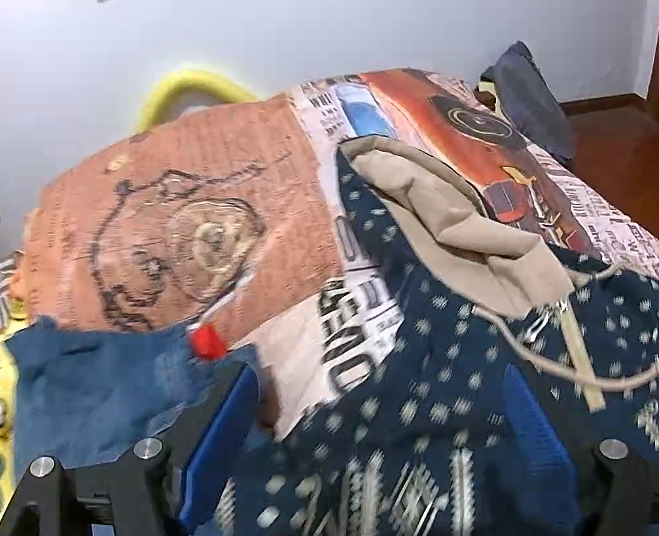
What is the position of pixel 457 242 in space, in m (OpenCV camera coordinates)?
(0.124, -0.025, 0.377)

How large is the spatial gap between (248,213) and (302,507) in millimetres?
362

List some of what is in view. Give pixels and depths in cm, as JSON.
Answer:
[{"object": "printed cover", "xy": [197, 221], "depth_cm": 46.4}, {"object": "navy patterned hoodie", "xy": [446, 385], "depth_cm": 24.6}]

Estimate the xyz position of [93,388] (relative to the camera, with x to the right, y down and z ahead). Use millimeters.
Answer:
(-190, 94, 270)

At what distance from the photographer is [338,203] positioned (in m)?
0.430

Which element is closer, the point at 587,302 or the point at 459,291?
the point at 587,302

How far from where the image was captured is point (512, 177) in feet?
1.558

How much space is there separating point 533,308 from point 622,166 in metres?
1.460

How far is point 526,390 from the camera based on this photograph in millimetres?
91

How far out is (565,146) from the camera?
4.041 feet

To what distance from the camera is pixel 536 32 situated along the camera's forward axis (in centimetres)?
124.1

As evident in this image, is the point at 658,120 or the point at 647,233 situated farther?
the point at 658,120

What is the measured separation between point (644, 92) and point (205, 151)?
216.8cm

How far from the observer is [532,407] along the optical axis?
0.280 feet

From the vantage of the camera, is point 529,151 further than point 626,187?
No

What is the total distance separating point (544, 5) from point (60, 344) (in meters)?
1.745

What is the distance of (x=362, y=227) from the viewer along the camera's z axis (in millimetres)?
355

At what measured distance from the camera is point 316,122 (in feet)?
1.794
